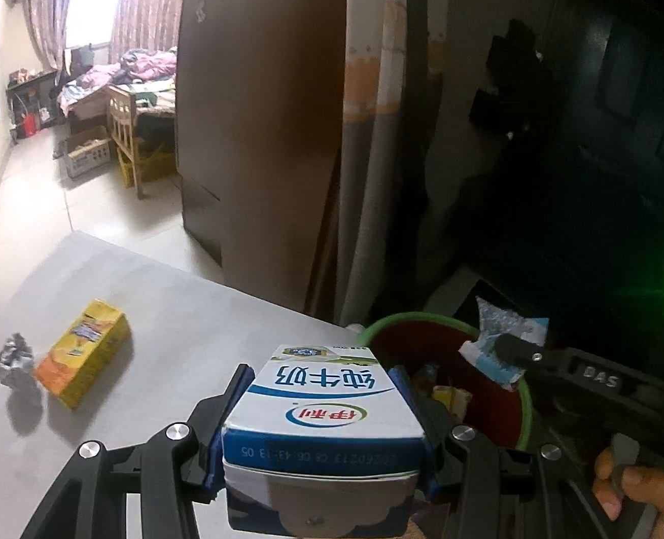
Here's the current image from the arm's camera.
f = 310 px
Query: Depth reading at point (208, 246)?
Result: About 1.11 m.
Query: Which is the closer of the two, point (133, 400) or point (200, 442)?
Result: Point (200, 442).
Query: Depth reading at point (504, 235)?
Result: About 1.17 m.
